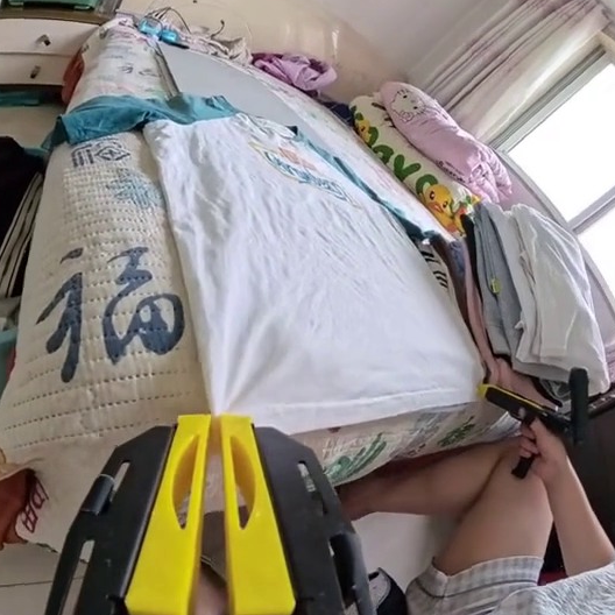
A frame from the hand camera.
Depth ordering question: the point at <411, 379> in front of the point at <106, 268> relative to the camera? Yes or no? No.
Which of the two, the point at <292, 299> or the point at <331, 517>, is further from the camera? point at <292, 299>
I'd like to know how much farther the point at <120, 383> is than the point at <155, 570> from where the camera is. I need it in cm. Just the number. 10.7
